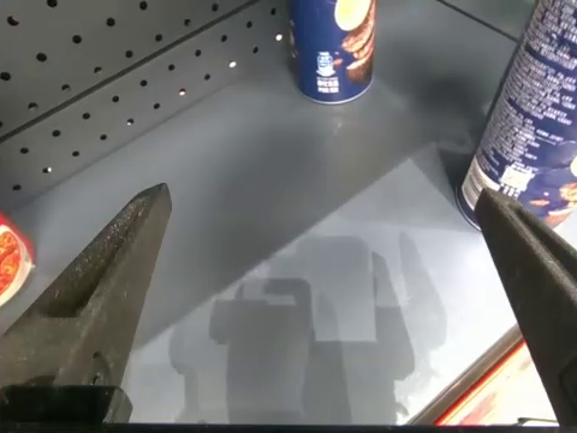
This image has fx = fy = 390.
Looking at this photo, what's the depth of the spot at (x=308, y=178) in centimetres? Close to 27.6 centimeters.
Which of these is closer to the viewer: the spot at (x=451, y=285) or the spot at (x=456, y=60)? The spot at (x=451, y=285) is closer.
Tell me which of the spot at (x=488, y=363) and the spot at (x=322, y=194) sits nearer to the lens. That would be the spot at (x=488, y=363).
